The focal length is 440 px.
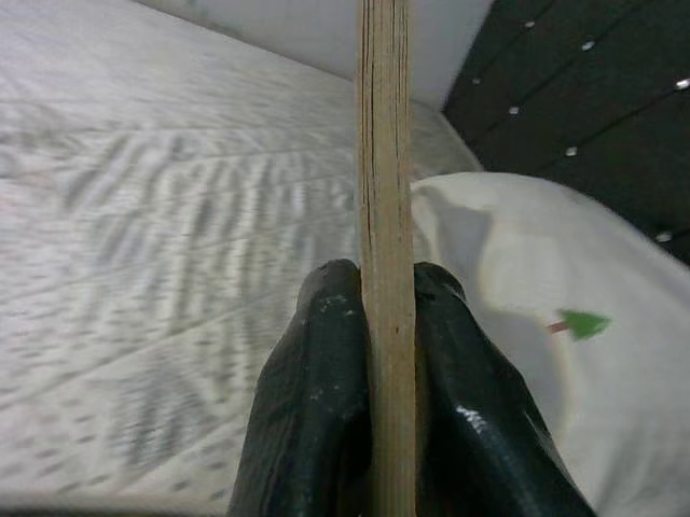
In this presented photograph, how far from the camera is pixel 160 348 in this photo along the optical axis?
0.401 meters

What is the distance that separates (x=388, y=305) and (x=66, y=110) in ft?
2.559

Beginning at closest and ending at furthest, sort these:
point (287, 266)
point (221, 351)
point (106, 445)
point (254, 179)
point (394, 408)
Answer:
point (394, 408)
point (106, 445)
point (221, 351)
point (287, 266)
point (254, 179)

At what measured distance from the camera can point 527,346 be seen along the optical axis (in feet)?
1.481

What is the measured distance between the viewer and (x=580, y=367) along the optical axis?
0.408 m

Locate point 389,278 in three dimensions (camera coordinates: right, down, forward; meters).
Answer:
(0.006, 0.003, 0.066)

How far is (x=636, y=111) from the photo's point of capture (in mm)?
761

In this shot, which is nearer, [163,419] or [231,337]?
[163,419]

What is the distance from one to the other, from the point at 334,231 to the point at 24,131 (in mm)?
443

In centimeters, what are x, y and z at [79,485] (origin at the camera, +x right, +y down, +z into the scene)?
(-18.4, 15.5, 29.9)

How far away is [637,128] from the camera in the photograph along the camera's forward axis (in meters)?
0.752

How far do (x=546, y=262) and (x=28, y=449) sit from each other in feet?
1.699

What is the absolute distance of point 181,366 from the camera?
39.4 cm

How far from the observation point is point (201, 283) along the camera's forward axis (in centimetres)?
48.2

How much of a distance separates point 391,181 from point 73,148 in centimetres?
66.4

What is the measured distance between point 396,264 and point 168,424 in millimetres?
346

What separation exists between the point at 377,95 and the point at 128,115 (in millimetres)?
766

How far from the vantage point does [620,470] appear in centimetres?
35.4

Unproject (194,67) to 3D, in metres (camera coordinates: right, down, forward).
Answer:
(-0.351, -0.440, 0.998)

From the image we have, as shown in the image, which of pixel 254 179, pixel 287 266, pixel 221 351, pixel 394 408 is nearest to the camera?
pixel 394 408

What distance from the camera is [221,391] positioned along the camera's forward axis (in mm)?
389

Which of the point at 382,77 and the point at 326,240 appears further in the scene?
the point at 326,240

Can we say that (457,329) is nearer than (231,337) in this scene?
Yes
